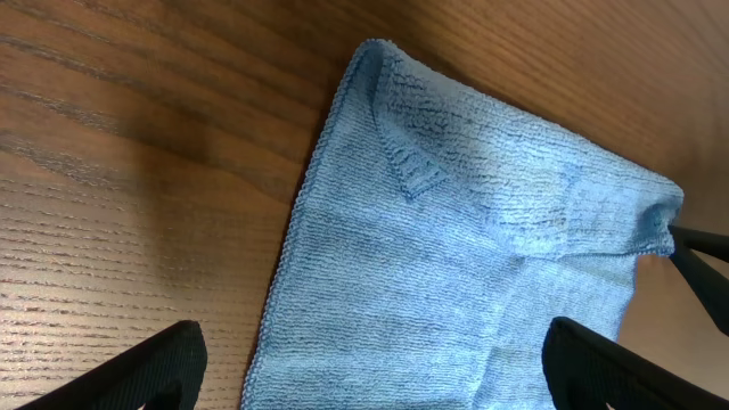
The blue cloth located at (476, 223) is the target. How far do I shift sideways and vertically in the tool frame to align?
6.3cm right, 3.0cm down.
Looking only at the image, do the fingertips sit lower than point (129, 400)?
No.
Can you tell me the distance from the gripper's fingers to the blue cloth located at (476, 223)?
13.4cm.
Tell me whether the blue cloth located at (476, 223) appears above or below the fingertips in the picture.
Above.
